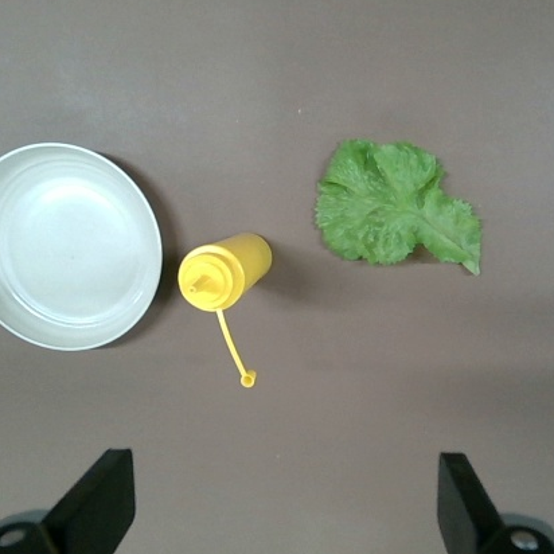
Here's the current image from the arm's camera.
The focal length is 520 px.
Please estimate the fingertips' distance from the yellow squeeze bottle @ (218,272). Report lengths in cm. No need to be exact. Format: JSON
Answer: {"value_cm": 21}
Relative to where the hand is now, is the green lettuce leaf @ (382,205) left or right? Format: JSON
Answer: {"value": "right"}
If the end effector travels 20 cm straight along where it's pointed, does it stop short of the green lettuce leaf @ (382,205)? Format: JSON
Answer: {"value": true}
